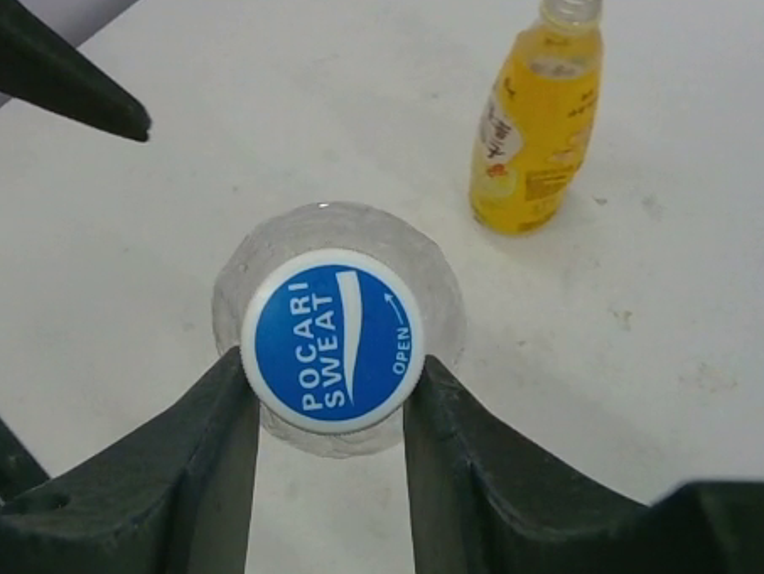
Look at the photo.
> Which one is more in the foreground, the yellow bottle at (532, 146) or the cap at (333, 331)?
The cap.
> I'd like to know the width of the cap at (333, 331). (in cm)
2.8 cm.
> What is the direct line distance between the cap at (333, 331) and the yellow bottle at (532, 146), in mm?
371 mm.
